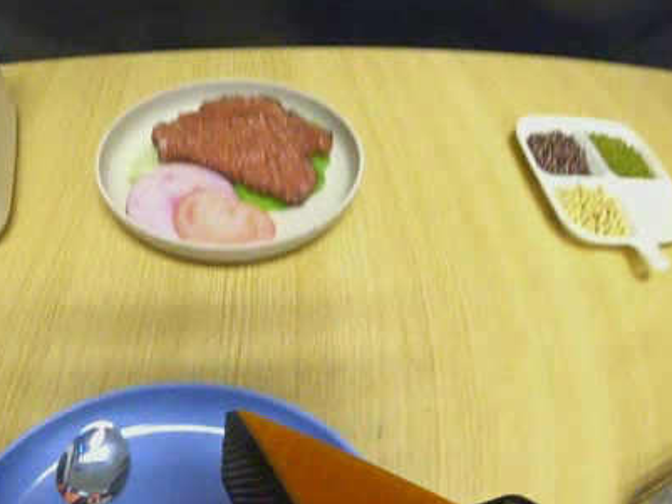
i need the depth for pixel (265, 176)
Measure in cm. Number only. -> 39.8
Pixel (69, 5) and pixel (44, 143): which is further from the camera? -> pixel (69, 5)
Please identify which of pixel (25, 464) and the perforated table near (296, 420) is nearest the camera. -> Not visible.
Are the camera and the wooden table near (475, 335) separated by more than 20 cm? -> Yes.
